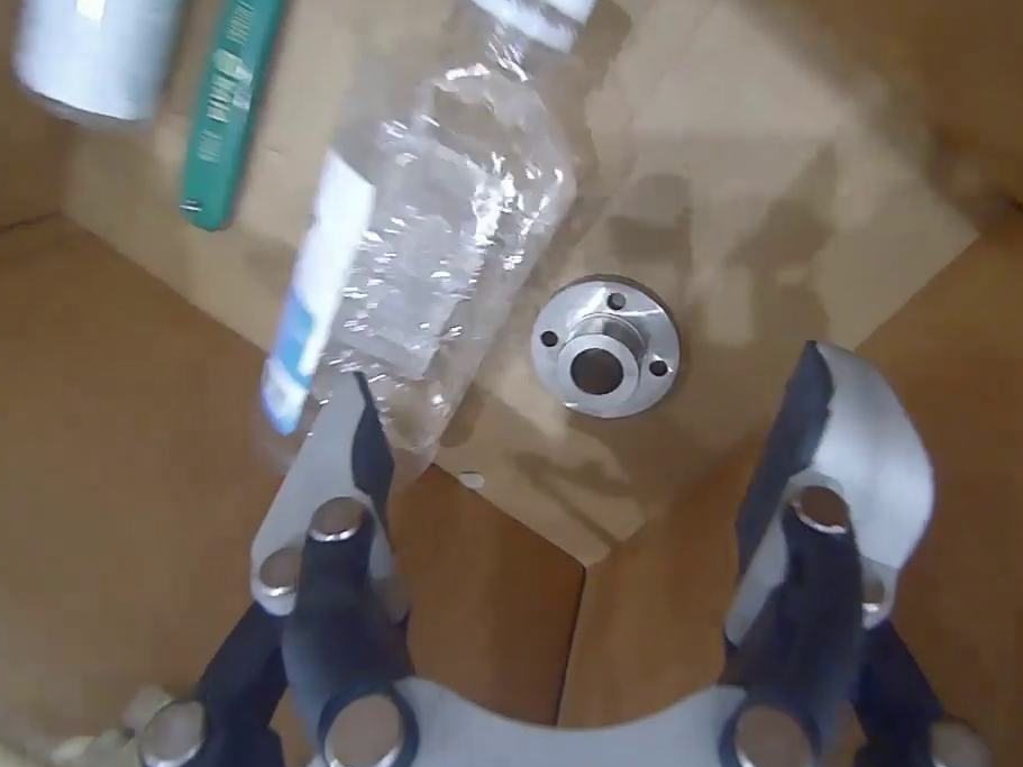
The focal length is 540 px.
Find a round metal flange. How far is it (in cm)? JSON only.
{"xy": [604, 338], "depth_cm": 19.1}
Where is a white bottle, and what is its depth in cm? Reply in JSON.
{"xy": [445, 190], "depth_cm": 13.7}
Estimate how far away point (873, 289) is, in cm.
17.6
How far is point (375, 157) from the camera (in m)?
0.130
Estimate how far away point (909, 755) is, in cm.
7.0
